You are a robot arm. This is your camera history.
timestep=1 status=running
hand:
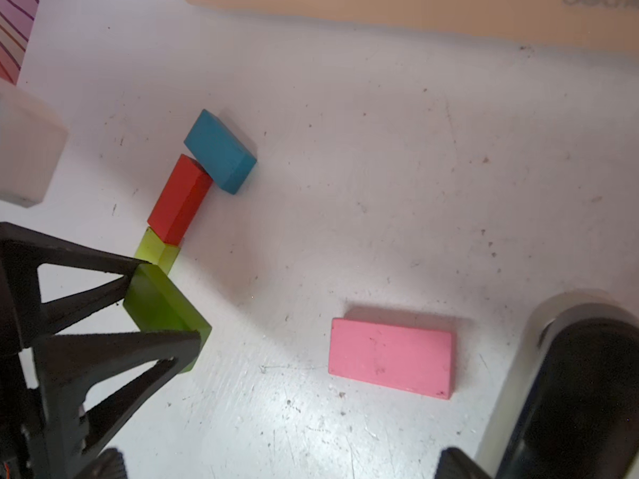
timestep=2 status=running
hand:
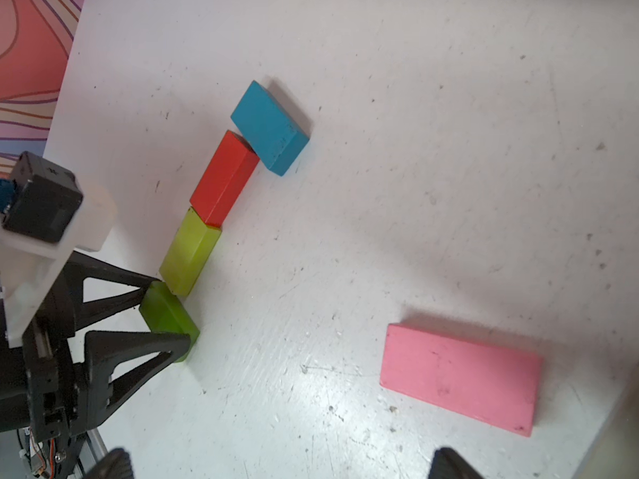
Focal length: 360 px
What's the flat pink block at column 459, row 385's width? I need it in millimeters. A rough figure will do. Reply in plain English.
That'd be about 29 mm.

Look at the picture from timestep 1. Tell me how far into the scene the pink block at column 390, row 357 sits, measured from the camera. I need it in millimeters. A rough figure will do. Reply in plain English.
Around 177 mm.

